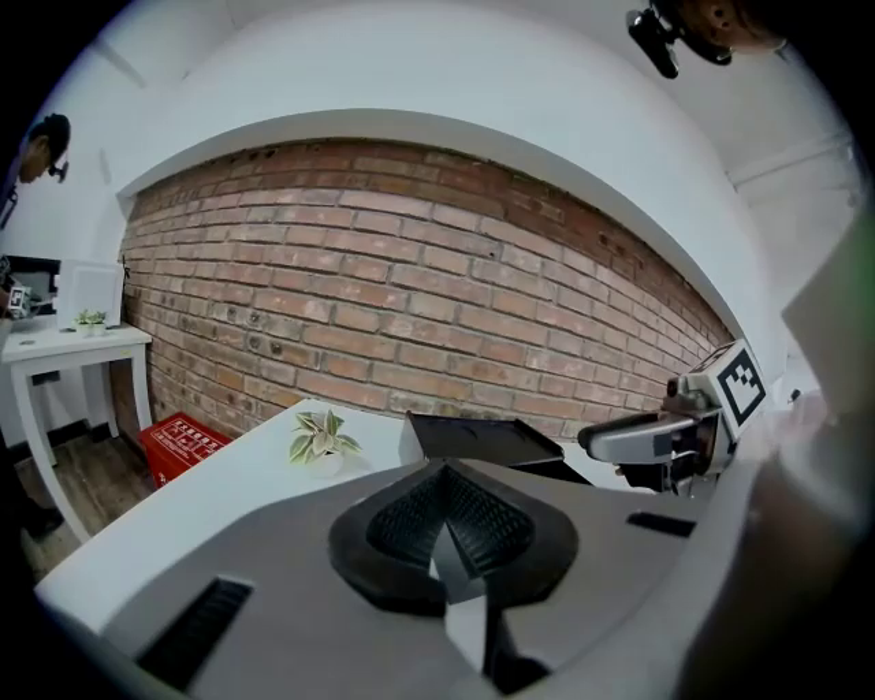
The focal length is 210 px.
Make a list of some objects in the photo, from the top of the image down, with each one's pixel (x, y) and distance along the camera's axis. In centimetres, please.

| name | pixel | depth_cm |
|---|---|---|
| potted plant | [320, 440] | 21.6 |
| black tray | [509, 443] | 31.7 |

